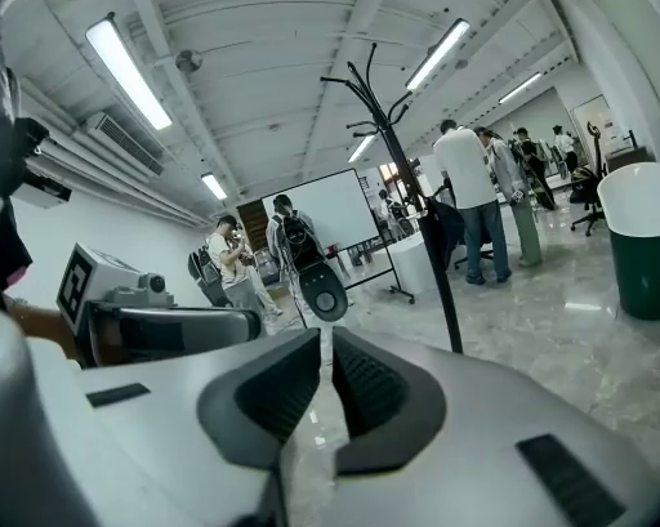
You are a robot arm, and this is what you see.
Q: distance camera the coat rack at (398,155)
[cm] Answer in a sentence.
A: From the lens, the coat rack at (398,155) is about 68.6 centimeters away.
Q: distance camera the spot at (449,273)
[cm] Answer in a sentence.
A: From the lens, the spot at (449,273) is about 245.6 centimeters away.
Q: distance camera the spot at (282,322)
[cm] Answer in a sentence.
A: From the lens, the spot at (282,322) is about 322.1 centimeters away.
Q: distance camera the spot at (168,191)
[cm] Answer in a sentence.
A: From the lens, the spot at (168,191) is about 285.0 centimeters away.
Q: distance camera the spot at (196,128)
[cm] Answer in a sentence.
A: From the lens, the spot at (196,128) is about 160.5 centimeters away.
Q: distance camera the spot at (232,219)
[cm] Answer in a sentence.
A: From the lens, the spot at (232,219) is about 211.1 centimeters away.
